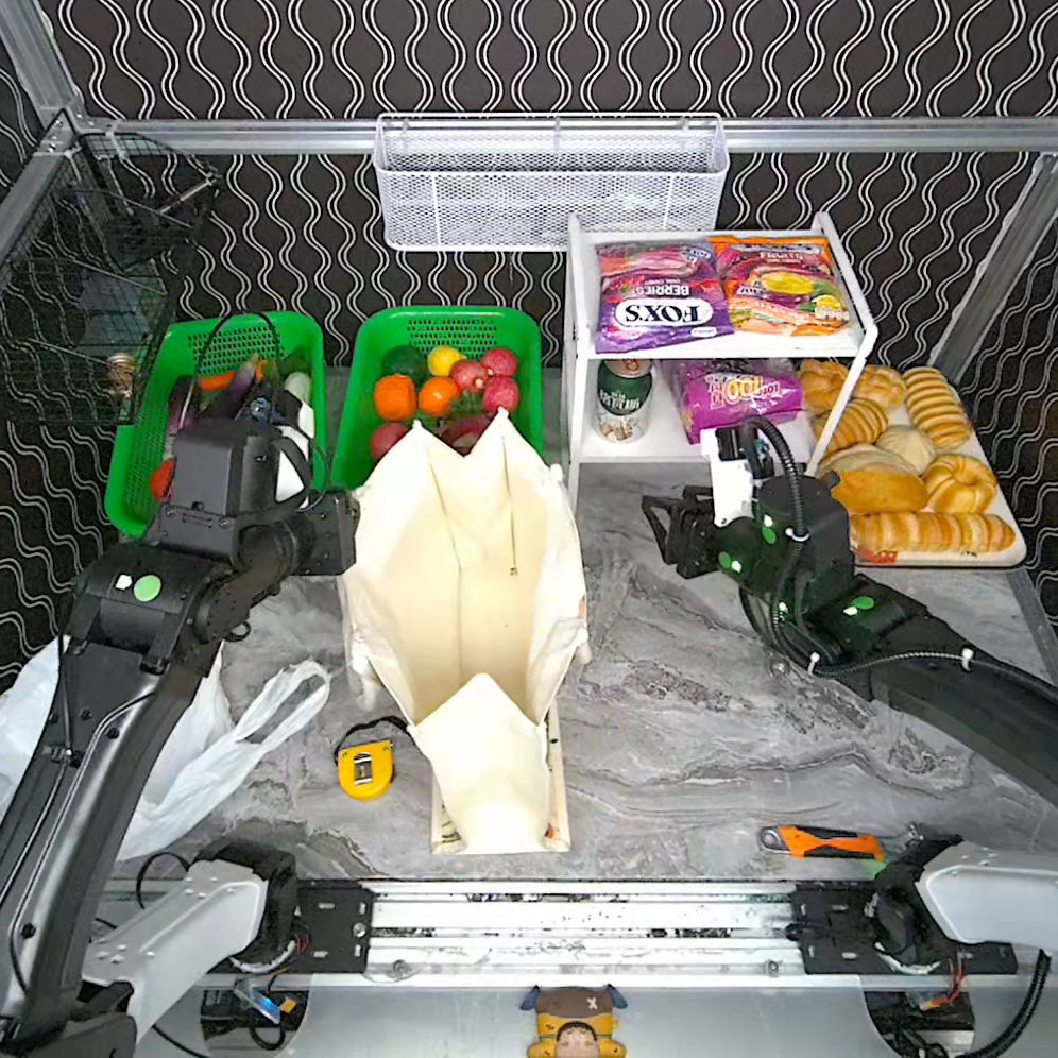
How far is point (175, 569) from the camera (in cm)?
46.2
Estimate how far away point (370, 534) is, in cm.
80.4
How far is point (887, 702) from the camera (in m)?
0.59
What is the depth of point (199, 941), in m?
0.56
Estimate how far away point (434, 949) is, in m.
0.75
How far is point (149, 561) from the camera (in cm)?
46.7
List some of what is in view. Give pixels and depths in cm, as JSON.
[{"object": "cream canvas tote bag", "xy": [461, 582], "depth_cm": 98.9}, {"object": "green drink can", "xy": [623, 388], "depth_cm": 86.3}, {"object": "purple Fox's candy bag", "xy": [645, 293], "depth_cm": 79.4}, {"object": "orange fruit", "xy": [396, 397], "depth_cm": 112.8}, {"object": "red apple", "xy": [499, 391], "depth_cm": 112.6}, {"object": "metal base rail", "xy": [321, 929], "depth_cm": 75.4}]
